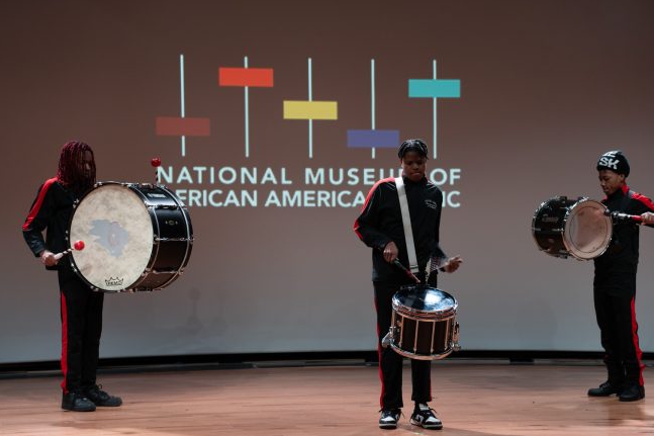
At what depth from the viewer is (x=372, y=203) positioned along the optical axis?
442cm

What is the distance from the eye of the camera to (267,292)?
268 inches

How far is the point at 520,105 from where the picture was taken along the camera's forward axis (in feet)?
22.8

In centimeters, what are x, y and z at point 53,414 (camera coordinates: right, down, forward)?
(-160, 115, 491)

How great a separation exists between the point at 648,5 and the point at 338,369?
13.0ft

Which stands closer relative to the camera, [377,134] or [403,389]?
[403,389]

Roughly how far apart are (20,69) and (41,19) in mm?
410

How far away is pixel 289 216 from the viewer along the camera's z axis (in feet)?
22.3

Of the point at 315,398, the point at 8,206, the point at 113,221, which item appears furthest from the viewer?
the point at 8,206

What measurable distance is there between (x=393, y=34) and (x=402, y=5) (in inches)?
9.9

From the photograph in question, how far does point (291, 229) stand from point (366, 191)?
2.24 feet

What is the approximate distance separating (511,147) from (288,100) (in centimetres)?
189

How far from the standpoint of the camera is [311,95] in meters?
6.77

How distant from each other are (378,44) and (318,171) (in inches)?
45.3

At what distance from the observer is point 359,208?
270 inches

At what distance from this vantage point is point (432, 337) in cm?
400

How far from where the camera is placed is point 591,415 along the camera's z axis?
188 inches

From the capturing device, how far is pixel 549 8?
22.7 ft

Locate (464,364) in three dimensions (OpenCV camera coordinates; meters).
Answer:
(1.12, 1.19, 6.79)

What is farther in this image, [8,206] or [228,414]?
[8,206]

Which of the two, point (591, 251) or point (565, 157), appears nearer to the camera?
point (591, 251)

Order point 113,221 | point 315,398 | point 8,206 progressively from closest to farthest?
point 113,221 < point 315,398 < point 8,206

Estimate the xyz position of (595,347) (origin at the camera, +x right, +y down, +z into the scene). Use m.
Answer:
(2.25, 1.08, 6.96)
